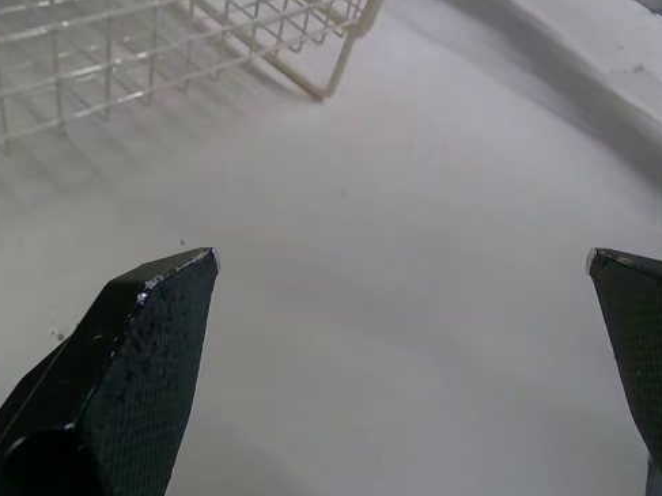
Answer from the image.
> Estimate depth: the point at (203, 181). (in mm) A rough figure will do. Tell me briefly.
Looks like 188 millimeters.
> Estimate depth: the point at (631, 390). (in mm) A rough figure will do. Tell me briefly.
Looks like 88 millimeters.
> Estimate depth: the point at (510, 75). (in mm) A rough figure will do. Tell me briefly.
Looks like 314 millimeters.
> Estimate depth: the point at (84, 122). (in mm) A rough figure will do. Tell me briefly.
Looks like 186 millimeters.
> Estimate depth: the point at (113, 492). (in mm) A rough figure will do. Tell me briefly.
Looks like 64 millimeters.
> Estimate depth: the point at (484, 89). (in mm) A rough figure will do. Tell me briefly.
Looks like 293 millimeters.
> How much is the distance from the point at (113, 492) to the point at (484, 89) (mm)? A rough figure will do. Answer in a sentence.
The distance is about 281 millimeters.
